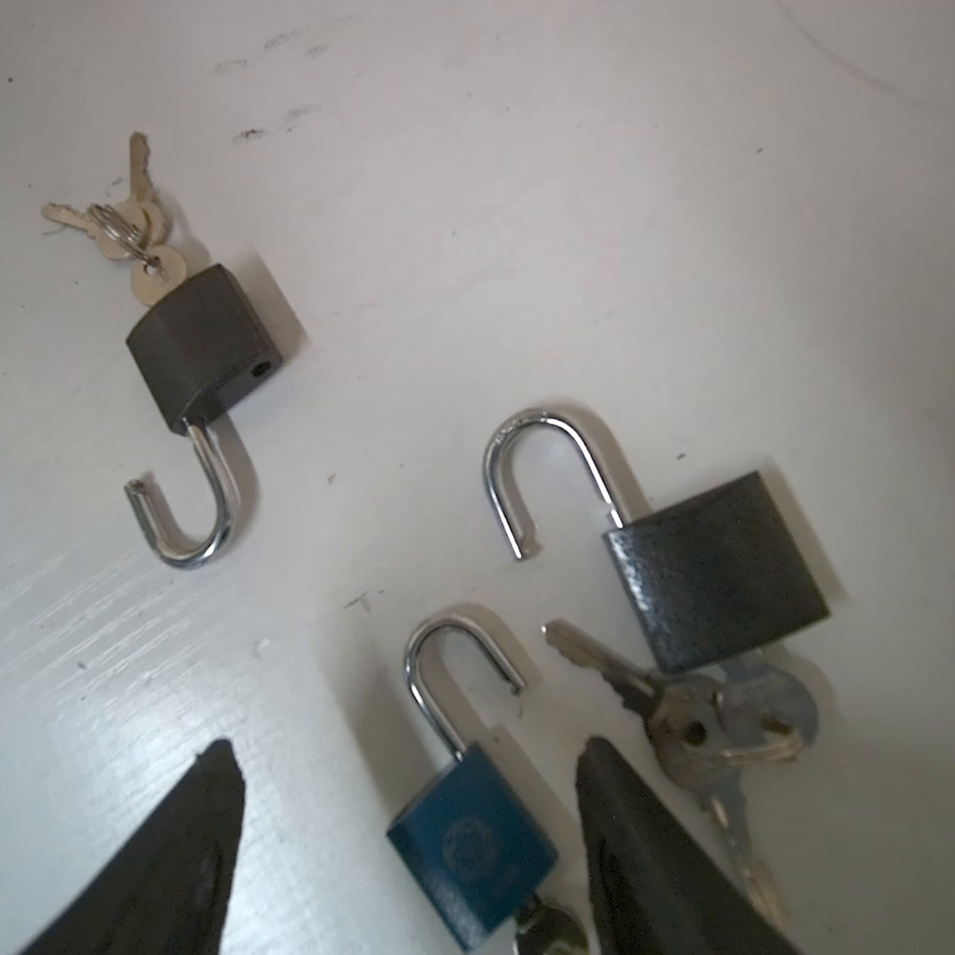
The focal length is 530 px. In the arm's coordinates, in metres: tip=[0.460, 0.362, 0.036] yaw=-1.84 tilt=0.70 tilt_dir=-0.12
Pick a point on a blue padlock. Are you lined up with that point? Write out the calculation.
Blue padlock: pixel (469, 851)
Where the gripper would land if it went straight down: (418, 732)
Offset right in the picture ≈ 0.011 m
Offset up in the picture ≈ -0.018 m
Picture right, in the arm's axes = (cos(yaw), sin(yaw)) = (cos(-1.84), sin(-1.84)) = (-0.266, -0.964)
Picture up, in the arm's axes = (-sin(yaw), cos(yaw)) = (0.964, -0.266)
Move = offset right * picture right + offset up * picture up = 0.011 * (-0.266, -0.964) + (-0.018) * (0.964, -0.266) = (-0.020, -0.006) m
Goal = tip + move = (0.460, 0.362) + (-0.020, -0.006) = (0.440, 0.356) m
Distance to move = sqrt((-0.020)^2 + (-0.006)^2) = 0.021 m
Lined up (within 0.02 m)? 0.021 >= 0.02, so no
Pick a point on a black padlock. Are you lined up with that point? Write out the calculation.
Black padlock: pixel (719, 578)
Where the gripper would land if it went straight down: (418, 732)
Offset right in the picture ≈ 0.061 m
Offset up in the picture ≈ 0.031 m
Picture right, in the arm's axes = (cos(yaw), sin(yaw)) = (cos(-1.84), sin(-1.84)) = (-0.266, -0.964)
Picture up, in the arm's axes = (-sin(yaw), cos(yaw)) = (0.964, -0.266)
Move = offset right * picture right + offset up * picture up = 0.061 * (-0.266, -0.964) + 0.031 * (0.964, -0.266) = (0.014, -0.067) m
Goal = tip + move = (0.460, 0.362) + (0.014, -0.067) = (0.474, 0.295) m
Distance to move = sqrt(0.014^2 + (-0.067)^2) = 0.068 m
Lined up (within 0.02 m)? 0.068 >= 0.02, so no
